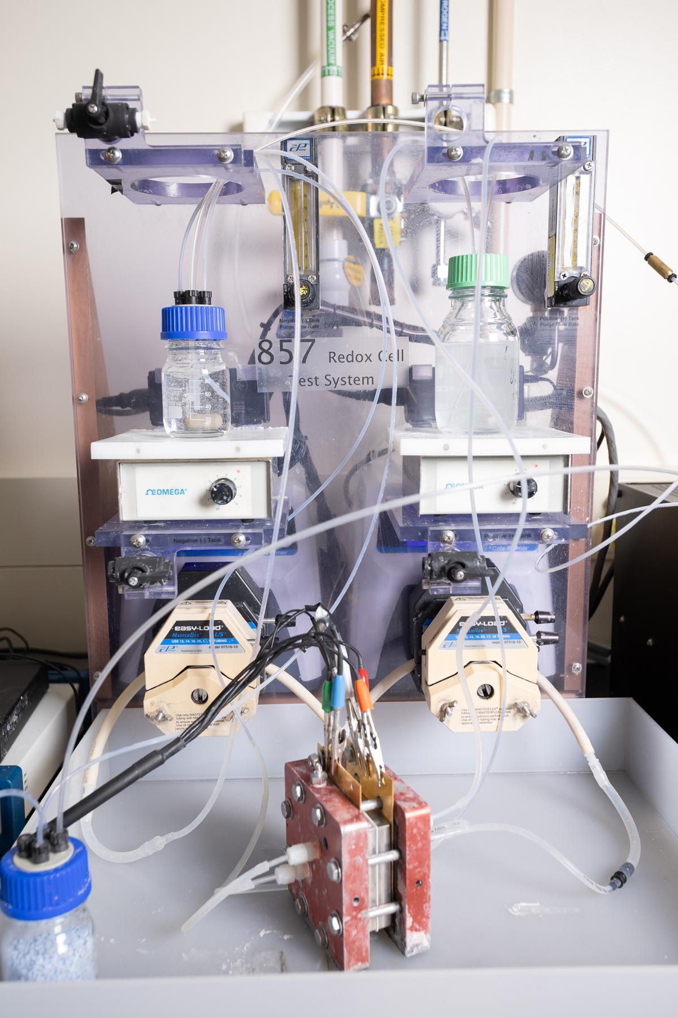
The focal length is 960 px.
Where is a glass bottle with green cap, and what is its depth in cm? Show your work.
Position in the image: (488, 348)
Edge pixels: (476, 254), (476, 432)
Size in pixels = 432 - 254 = 178 px
Physical size: about 15.5 cm
Distance = focal length * physical size / size in pixels = 960 * 15.5 / 178 = 83.6 cm
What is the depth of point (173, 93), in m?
1.060
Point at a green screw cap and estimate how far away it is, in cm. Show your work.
Position in the image: (470, 271)
Edge pixels: (447, 273), (507, 268)
Size in pixels = sqrt((507 - 447)^2 + (273 - 268)^2) = 60 px
Physical size: about 4.9 cm
Distance = focal length * physical size / size in pixels = 960 * 4.9 / 60 = 78.4 cm
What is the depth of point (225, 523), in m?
0.801
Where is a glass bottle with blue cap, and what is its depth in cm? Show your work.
Position in the image: (195, 367)
Edge pixels: (192, 290), (197, 437)
Size in pixels = sqrt((197 - 192)^2 + (437 - 290)^2) = 147 px
Physical size: about 12.7 cm
Distance = focal length * physical size / size in pixels = 960 * 12.7 / 147 = 82.9 cm
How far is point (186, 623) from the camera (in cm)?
78.6
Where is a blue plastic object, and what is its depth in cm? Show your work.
Position in the image: (193, 322)
Edge pixels: (161, 322), (225, 322)
Size in pixels = 225 - 161 = 64 px
Physical size: about 5.1 cm
Distance = focal length * physical size / size in pixels = 960 * 5.1 / 64 = 76.5 cm
